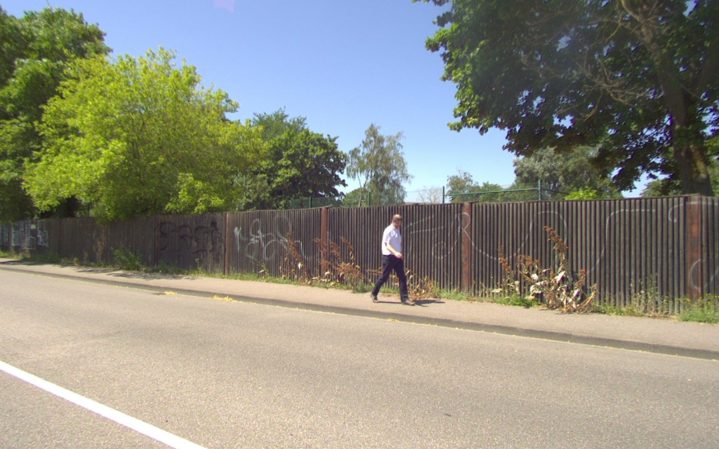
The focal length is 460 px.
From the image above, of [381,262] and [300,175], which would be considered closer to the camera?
[381,262]

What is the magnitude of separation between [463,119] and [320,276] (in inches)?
319

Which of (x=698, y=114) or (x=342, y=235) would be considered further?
(x=698, y=114)

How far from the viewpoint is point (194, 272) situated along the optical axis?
15389mm

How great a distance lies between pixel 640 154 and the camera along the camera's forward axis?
60.6 feet

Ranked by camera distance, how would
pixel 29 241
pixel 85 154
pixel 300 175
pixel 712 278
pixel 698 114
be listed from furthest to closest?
pixel 300 175, pixel 29 241, pixel 85 154, pixel 698 114, pixel 712 278

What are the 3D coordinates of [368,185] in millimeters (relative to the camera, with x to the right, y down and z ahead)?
(1443, -6470, 78827)

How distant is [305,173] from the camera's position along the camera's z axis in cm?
6804

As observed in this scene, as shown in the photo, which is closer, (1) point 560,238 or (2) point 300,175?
(1) point 560,238

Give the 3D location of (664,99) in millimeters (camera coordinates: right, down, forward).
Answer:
(11925, -4751, 18365)

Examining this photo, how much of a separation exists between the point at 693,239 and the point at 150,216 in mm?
16258

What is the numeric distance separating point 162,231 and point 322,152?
1909 inches

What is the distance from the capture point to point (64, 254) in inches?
821

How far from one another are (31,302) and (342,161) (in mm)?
59042

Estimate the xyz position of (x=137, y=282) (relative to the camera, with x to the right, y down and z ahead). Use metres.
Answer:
(-6.69, 1.71, 13.56)

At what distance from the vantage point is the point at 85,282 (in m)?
14.6

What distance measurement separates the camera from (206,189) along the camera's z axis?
15.9 meters

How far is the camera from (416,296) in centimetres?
1019

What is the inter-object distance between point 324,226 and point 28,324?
6897 millimetres

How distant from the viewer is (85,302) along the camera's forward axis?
33.8ft

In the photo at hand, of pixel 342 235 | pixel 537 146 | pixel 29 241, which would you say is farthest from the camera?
pixel 29 241

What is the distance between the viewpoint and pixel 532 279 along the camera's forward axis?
858cm

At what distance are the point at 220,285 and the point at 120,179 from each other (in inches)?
249
